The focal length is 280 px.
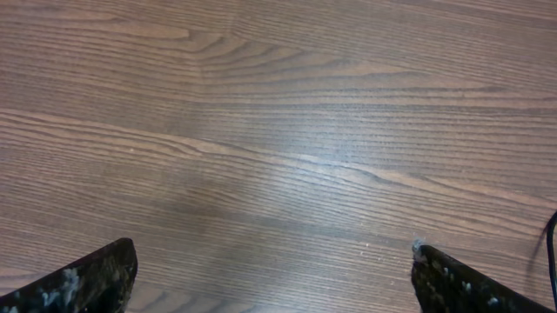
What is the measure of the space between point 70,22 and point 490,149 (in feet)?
1.644

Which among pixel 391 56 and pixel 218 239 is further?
pixel 391 56

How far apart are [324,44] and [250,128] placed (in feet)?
0.427

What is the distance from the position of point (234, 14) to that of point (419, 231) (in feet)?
1.057

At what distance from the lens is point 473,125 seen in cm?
32.5

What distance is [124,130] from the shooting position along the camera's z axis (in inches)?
12.05

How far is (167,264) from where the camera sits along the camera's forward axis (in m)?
0.294

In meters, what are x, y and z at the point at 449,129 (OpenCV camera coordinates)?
(0.195, -0.032, 0.323)

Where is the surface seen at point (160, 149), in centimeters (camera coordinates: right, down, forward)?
(-12.9, -0.8, 30.6)

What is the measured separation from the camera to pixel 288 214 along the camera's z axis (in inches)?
12.00

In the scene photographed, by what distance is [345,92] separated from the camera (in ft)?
1.055

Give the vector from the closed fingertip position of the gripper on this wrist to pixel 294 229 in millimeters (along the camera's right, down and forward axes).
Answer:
(17, 44, 208)

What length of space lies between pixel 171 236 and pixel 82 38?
0.243 metres

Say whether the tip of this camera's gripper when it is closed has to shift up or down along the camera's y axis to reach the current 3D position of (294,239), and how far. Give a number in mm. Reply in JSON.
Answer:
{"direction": "down", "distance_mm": 54}

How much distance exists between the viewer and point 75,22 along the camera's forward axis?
1.038 feet

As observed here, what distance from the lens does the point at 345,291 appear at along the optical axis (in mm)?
299

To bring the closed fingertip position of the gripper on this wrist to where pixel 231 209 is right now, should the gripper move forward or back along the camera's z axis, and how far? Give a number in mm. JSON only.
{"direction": "forward", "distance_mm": 207}

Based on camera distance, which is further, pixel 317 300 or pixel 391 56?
pixel 391 56

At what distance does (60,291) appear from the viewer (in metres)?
0.063

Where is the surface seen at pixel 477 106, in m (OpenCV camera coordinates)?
(0.231, -0.059, 0.327)

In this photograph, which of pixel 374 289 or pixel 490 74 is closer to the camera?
pixel 374 289

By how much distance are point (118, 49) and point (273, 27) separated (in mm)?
177

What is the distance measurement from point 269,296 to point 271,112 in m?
0.196

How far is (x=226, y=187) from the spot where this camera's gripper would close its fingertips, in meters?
0.217

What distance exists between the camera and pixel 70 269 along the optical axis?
0.068 metres
